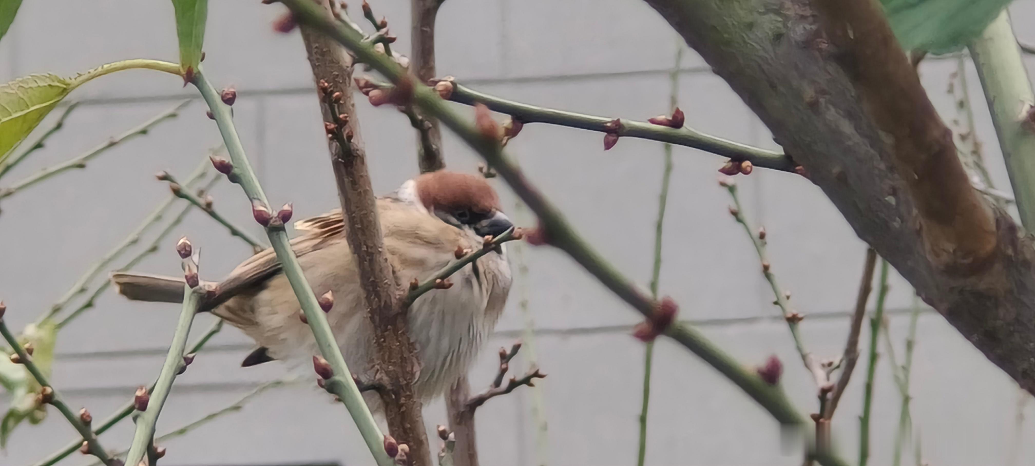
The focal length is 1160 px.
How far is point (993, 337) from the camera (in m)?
0.218
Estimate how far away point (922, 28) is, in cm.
20.1
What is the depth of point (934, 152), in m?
0.201
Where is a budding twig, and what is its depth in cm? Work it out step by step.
Position in the image: (121, 245)
Endpoints: (38, 320), (206, 167)
Size in pixels = √((206 - 38)² + (320 - 167)²) = 227 px
Actual size ≈ 8.2 cm
Depth = focal length × actual size / size in pixels = 1160 × 8.2 / 227 = 41.9 cm
